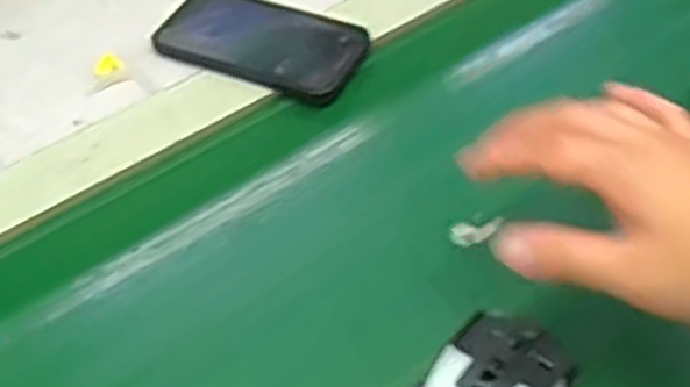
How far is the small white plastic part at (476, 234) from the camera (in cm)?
56.1
